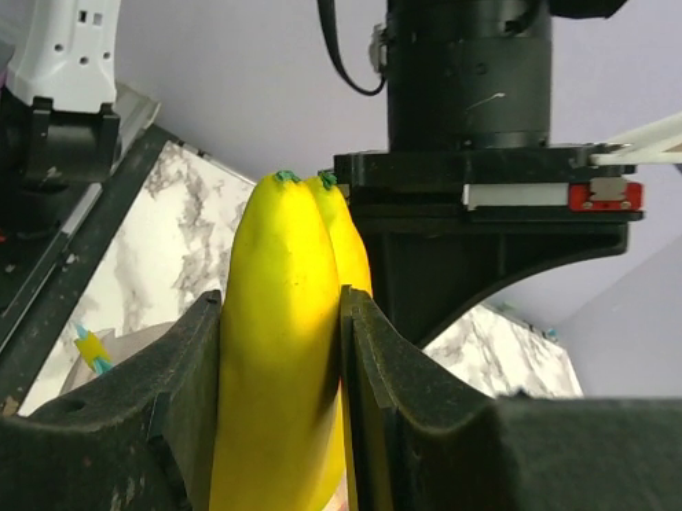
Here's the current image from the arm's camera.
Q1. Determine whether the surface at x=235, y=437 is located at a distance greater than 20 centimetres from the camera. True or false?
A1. False

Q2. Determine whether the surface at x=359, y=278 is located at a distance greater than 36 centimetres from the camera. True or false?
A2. False

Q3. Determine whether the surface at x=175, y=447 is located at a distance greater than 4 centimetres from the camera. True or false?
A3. True

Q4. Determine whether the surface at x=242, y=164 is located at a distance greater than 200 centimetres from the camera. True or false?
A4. False

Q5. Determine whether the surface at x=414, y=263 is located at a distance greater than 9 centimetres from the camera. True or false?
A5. True

